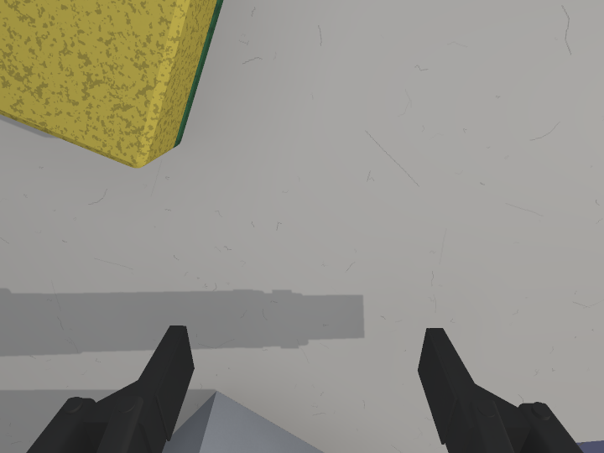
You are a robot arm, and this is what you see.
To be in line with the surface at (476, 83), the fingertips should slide 5 cm to the right.
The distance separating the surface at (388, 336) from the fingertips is 4 cm.
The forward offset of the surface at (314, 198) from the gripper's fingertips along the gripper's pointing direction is 2 cm.
